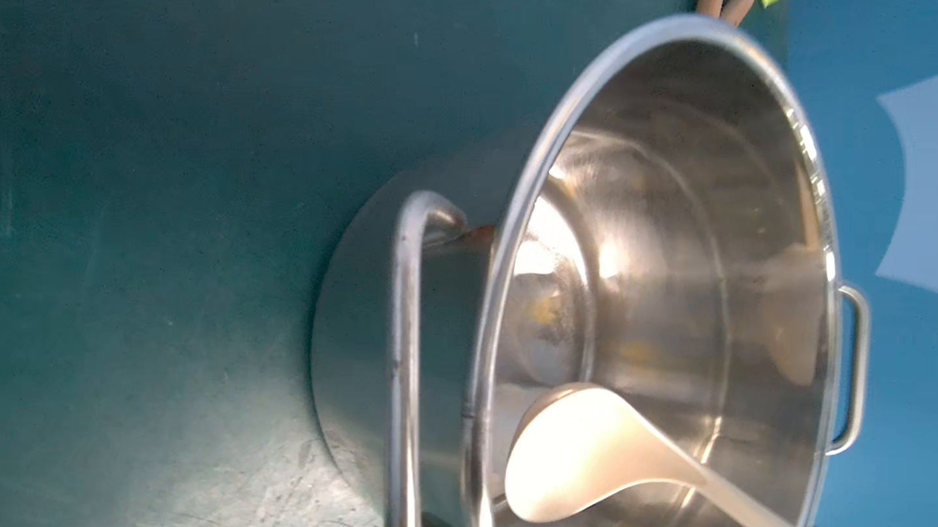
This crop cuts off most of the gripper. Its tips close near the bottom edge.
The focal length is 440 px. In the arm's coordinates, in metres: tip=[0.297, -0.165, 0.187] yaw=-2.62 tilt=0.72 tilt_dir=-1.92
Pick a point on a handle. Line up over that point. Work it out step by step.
Handle: pixel (413, 233)
Spot straight below the gripper: (278, 367)
Offset right in the picture ≈ -0.005 m (measured in the arm's xy plane; from this camera angle, the point appears right of the landing spot)
Offset up in the picture ≈ 0.059 m
Picture right, in the arm's axes = (cos(yaw), sin(yaw)) = (cos(-2.62), sin(-2.62)) = (-0.867, -0.498)
Picture up, in the arm's axes = (-sin(yaw), cos(yaw)) = (0.498, -0.867)
Move = offset right * picture right + offset up * picture up = -0.005 * (-0.867, -0.498) + 0.059 * (0.498, -0.867) = (0.034, -0.049) m
Target = tip + move = (0.297, -0.165) + (0.034, -0.049) = (0.331, -0.214) m
Length of the move = sqrt(0.034^2 + (-0.049)^2) = 0.060 m
Lined up before moving (within 0.02 m)? 0.060 >= 0.02, so no
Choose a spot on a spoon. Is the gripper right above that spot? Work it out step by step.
Spoon: pixel (586, 448)
Spot straight below the gripper: (278, 367)
Offset right in the picture ≈ 0.123 m
Offset up in the picture ≈ -0.034 m
Picture right, in the arm's axes = (cos(yaw), sin(yaw)) = (cos(-2.62), sin(-2.62)) = (-0.867, -0.498)
Picture up, in the arm's axes = (-sin(yaw), cos(yaw)) = (0.498, -0.867)
Move = offset right * picture right + offset up * picture up = 0.123 * (-0.867, -0.498) + (-0.034) * (0.498, -0.867) = (-0.124, -0.032) m
Target = tip + move = (0.297, -0.165) + (-0.124, -0.032) = (0.173, -0.197) m
Length of the move = sqrt((-0.124)^2 + (-0.032)^2) = 0.128 m
Lined up (within 0.02 m)? 0.128 >= 0.02, so no
